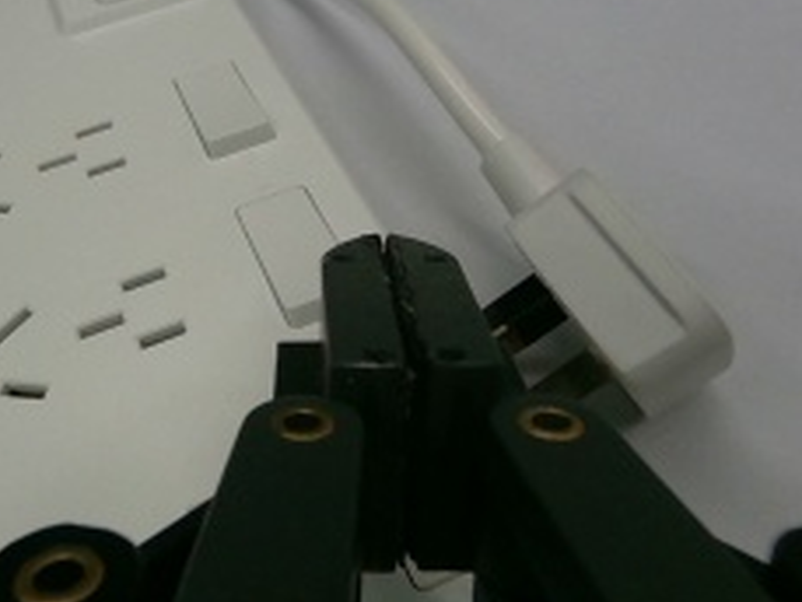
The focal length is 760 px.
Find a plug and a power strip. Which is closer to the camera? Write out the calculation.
Plug: at (656, 330), depth ≈ 10.7 cm
Power strip: at (124, 197), depth ≈ 14.4 cm
Comparison: 10.7 < 14.4
Answer: plug
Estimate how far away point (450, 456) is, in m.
0.08
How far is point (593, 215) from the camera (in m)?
0.12
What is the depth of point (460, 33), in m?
0.21
